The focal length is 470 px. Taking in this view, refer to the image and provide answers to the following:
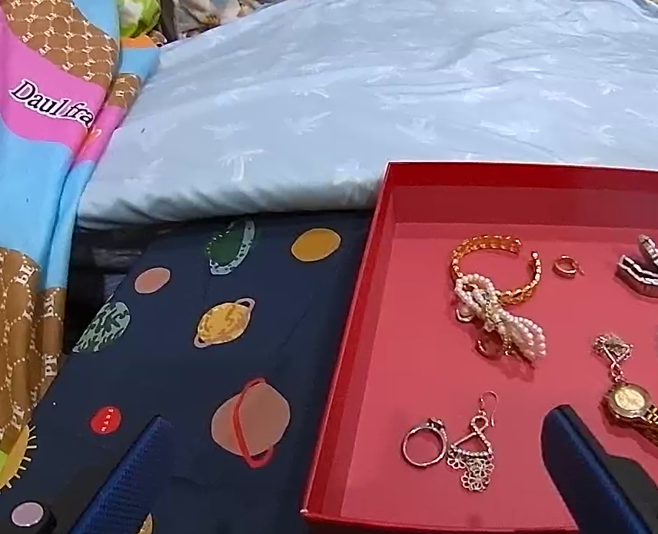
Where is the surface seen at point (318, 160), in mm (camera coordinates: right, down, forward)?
(-8, -82, 356)

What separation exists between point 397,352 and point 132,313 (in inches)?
7.32

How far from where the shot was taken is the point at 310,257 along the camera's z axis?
0.325 m

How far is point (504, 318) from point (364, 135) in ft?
0.695

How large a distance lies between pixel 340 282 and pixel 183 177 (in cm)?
16.2

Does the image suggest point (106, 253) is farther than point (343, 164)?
Yes

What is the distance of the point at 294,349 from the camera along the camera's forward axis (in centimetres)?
26.0

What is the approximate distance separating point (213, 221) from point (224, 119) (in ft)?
0.412

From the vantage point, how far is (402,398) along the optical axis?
8.69 inches

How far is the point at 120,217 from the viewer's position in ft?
1.206

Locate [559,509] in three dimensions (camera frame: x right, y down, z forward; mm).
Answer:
(95, 101, 161)

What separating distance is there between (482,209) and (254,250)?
0.542 feet

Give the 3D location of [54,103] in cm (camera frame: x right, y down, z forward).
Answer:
(-30.8, -18.3, 44.3)

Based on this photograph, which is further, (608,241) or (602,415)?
(608,241)

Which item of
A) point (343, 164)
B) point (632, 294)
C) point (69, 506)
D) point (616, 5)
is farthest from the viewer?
point (616, 5)

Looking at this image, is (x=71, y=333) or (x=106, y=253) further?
(x=106, y=253)

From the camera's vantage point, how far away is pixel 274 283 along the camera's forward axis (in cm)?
31.0

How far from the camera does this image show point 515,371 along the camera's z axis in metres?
0.223

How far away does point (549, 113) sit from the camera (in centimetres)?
38.6

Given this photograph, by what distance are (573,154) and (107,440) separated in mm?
372

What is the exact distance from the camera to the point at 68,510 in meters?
0.068

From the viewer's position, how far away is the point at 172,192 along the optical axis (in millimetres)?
354

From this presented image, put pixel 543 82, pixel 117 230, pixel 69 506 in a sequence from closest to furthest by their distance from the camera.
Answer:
pixel 69 506, pixel 117 230, pixel 543 82
